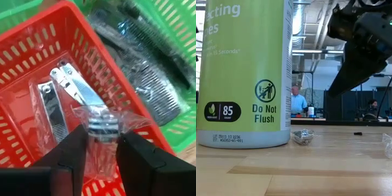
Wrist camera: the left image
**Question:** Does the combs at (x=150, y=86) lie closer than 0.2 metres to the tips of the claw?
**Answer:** yes

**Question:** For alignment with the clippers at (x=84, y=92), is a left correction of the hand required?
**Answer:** yes

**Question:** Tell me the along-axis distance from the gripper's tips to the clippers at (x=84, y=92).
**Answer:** about 6.8 centimetres

